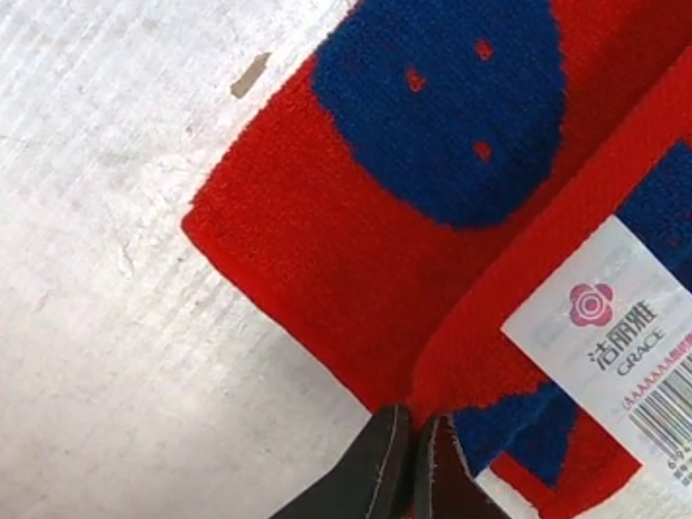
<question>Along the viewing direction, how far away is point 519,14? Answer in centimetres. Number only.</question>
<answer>17.3</answer>
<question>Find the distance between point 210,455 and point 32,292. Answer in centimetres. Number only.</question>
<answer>5.9</answer>
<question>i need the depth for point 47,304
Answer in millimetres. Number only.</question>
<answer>197</answer>
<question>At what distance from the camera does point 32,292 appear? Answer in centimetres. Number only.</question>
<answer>19.6</answer>
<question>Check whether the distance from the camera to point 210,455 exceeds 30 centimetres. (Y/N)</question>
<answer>N</answer>
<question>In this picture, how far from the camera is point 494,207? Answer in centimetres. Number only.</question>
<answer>18.2</answer>
